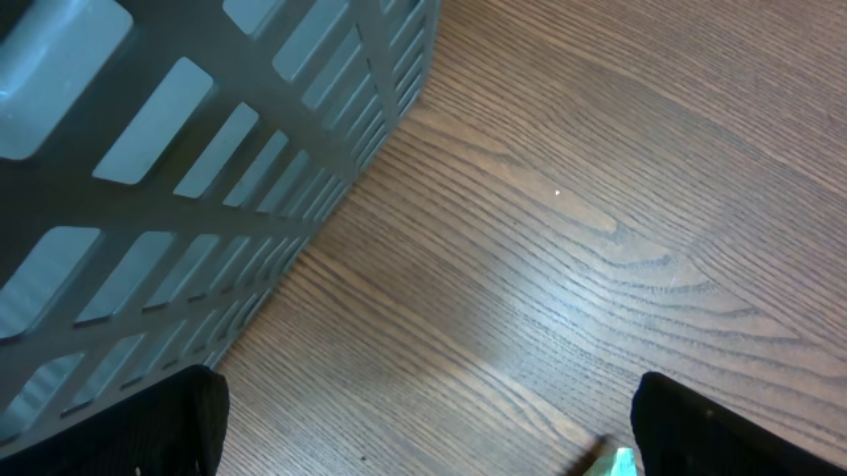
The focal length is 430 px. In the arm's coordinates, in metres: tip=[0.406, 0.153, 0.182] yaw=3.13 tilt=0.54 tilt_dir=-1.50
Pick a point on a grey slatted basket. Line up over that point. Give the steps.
Grey slatted basket: pixel (201, 113)
Where the gripper would land: (436, 315)
Gap right in the image ~ -0.053 m
Gap up in the image ~ 0.063 m
Image right, in the arm's axes = (cos(yaw), sin(yaw)) = (cos(3.13), sin(3.13)) = (-1.000, 0.012)
Image up, in the arm's axes = (-sin(yaw), cos(yaw)) = (-0.012, -1.000)
Move = gap right * image right + gap up * image up = -0.053 * (-1.000, 0.012) + 0.063 * (-0.012, -1.000) = (0.052, -0.064) m
Target = tip + move = (0.406, 0.153) + (0.052, -0.064) = (0.458, 0.089) m
Length of the move = sqrt(0.052**2 + (-0.064)**2) = 0.082 m
Lined up before the move (within 0.02 m)? 0.082 >= 0.02, so no
